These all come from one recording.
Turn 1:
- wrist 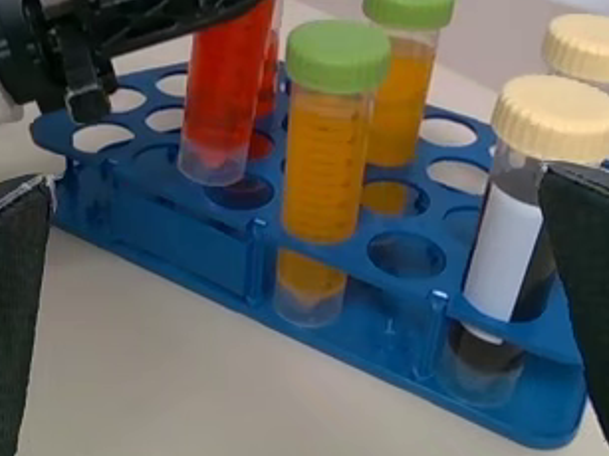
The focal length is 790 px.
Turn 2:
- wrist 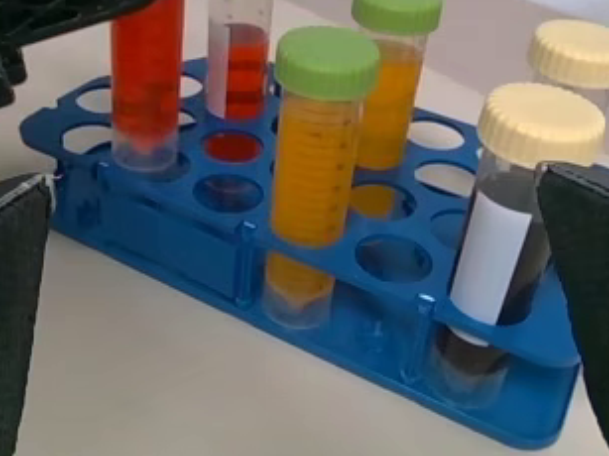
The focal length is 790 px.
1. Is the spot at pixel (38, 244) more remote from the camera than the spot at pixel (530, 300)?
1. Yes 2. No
2.
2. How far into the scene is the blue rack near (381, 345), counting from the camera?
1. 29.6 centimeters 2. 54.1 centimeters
1.
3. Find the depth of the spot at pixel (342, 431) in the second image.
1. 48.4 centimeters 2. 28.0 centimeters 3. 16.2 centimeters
2.
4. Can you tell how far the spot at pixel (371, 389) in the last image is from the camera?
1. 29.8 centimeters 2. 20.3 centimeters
1.
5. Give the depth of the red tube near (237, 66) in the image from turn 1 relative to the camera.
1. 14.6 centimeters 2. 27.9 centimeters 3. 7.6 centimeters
2.
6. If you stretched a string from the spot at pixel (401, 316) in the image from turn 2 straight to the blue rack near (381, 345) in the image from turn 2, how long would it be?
1.6 centimeters.
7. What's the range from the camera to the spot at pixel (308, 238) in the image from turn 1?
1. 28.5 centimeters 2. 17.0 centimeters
1.
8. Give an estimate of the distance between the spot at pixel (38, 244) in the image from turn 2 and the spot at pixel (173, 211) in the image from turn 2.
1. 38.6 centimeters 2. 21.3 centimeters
2.
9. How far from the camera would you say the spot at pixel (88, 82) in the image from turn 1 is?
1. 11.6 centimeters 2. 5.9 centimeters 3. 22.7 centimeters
3.
